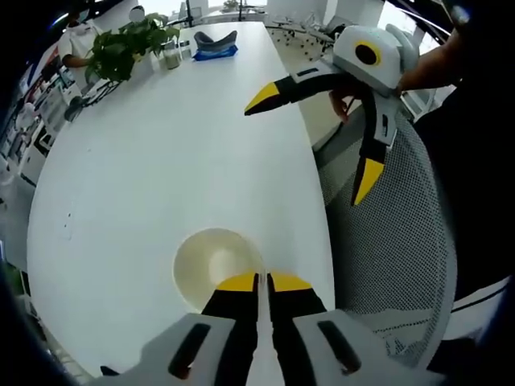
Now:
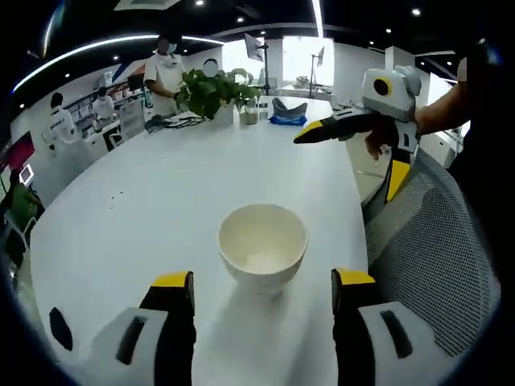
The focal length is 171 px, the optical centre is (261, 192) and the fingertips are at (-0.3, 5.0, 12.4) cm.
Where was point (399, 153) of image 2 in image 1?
[375, 145]
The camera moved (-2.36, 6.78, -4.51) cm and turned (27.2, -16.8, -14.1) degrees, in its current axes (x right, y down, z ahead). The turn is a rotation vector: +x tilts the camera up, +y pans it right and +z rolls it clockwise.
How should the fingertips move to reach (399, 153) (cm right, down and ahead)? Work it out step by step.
Same point in image 1: (375, 145)
Lens distortion: too large to triangulate
Estimated depth ≈ 13.5 cm
Right of the camera ≈ 14.9 cm
Down from the camera ≈ -4.3 cm
Offset = (right, down, depth) − fingertips = (14.9, -4.3, 13.5) − (-0.3, 5.0, 12.4) = (15.2, -9.3, 1.1) cm
Would closing now pinch that exact spot? no
